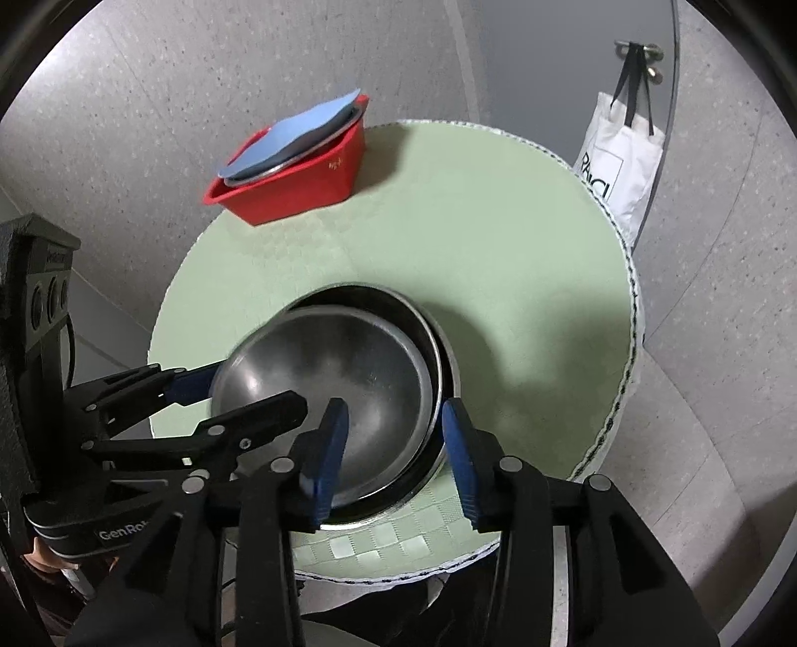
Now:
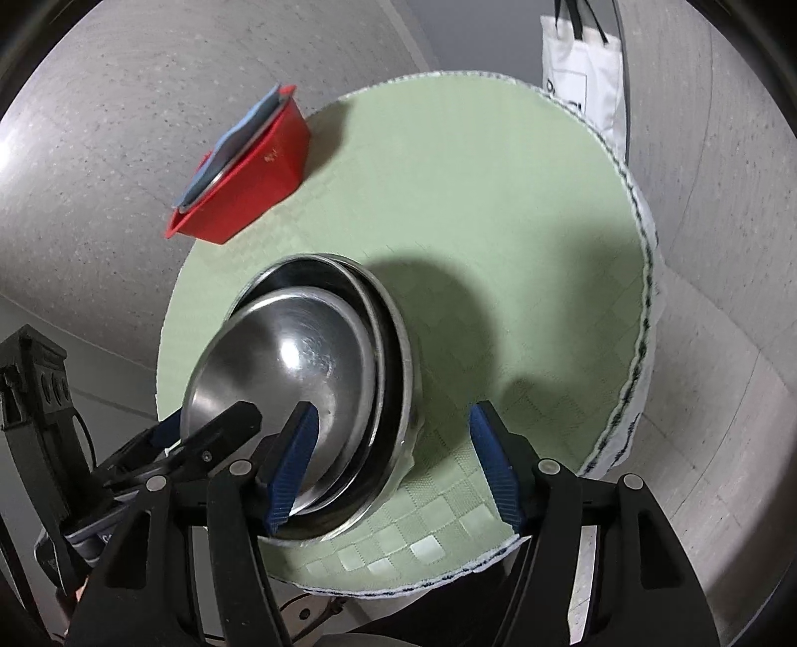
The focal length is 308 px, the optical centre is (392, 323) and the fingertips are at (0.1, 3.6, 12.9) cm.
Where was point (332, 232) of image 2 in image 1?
[376, 253]
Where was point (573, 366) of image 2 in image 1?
[554, 427]
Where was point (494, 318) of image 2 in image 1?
[501, 370]
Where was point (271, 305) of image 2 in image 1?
[331, 316]
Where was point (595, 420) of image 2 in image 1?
[563, 468]
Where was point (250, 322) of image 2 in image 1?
[306, 323]
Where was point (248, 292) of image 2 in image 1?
[308, 297]
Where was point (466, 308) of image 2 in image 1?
[480, 354]
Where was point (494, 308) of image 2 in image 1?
[500, 357]
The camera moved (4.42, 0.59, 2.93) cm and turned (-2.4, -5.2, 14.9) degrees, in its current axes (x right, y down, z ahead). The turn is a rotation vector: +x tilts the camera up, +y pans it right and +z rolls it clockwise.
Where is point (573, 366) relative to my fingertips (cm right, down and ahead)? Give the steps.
Same point in image 1: (554, 427)
Lens distortion: too large to triangulate
Depth by eye ≈ 13.3 cm
Right of the camera ≈ 9.1 cm
Down from the camera ≈ 2.1 cm
Offset = (right, down, depth) - fingertips = (9.1, 2.1, 13.3) - (0.1, 3.6, 12.9) = (9.0, -1.5, 0.4) cm
Between the fingers? no
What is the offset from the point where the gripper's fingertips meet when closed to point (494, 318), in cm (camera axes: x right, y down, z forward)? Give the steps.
Same point in image 1: (501, 370)
Lens distortion: too large to triangulate
Depth by eye ≈ 16.2 cm
Right of the camera ≈ 5.6 cm
Down from the camera ≈ -0.3 cm
Offset = (right, down, depth) - fingertips = (5.6, -0.3, 16.2) - (0.1, 3.6, 12.9) = (5.5, -3.9, 3.3) cm
Between the fingers? no
